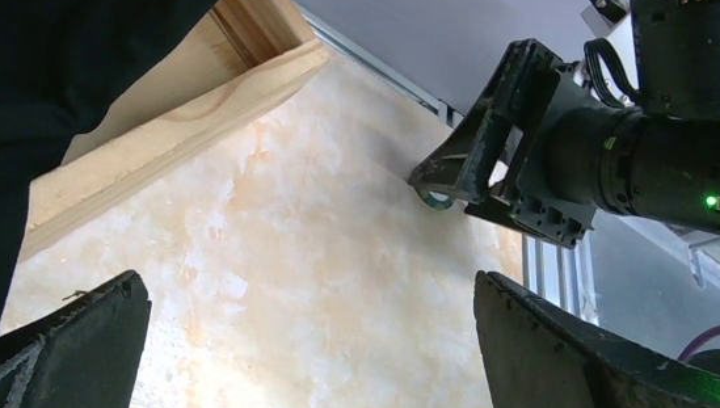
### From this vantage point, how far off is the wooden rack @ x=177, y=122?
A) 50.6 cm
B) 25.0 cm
B

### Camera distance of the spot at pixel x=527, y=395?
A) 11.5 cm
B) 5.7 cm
A

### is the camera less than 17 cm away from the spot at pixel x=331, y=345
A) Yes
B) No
B

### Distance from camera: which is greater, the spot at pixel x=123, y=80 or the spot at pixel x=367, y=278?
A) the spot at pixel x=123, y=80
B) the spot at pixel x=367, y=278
B

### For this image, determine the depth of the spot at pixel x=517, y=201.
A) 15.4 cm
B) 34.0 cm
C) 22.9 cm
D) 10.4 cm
B

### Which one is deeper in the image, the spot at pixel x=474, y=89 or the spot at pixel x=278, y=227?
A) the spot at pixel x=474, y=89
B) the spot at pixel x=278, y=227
A

